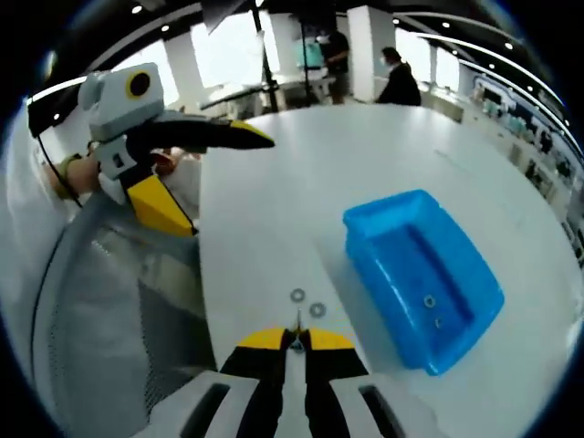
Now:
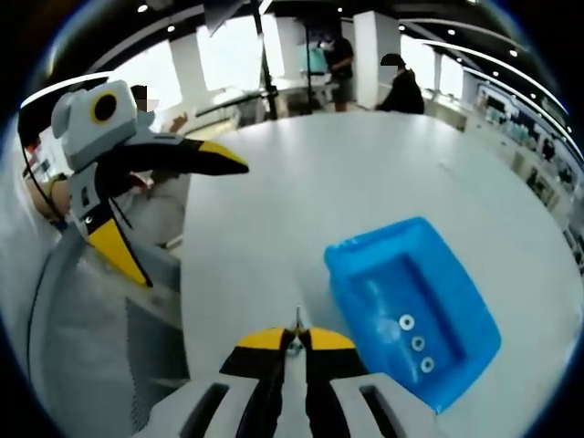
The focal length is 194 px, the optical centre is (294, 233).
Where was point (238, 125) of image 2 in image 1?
[238, 119]
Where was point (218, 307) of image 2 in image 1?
[239, 276]
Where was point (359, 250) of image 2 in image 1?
[373, 214]
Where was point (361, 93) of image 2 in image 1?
[358, 87]
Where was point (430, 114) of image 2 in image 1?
[427, 106]
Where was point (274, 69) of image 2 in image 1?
[272, 65]
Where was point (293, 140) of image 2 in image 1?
[296, 130]
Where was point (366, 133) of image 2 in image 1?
[366, 123]
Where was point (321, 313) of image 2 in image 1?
[339, 273]
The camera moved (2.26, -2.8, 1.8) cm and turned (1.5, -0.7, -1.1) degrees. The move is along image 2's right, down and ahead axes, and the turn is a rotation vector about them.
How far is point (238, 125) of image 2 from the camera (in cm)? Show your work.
Same point in image 1: (238, 119)
Lens distortion: too large to triangulate
Depth: about 181.8 cm
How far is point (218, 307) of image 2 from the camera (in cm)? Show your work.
Same point in image 1: (239, 276)
Lens distortion: too large to triangulate
Depth: about 18.8 cm
